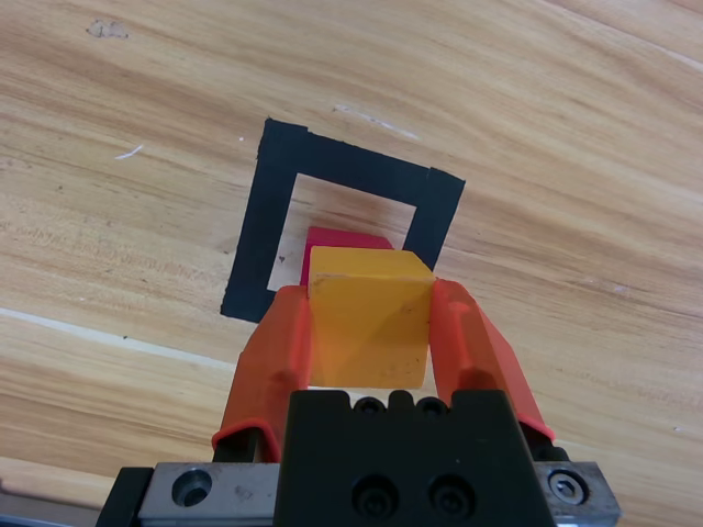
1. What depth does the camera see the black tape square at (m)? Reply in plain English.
Looks like 0.208 metres.
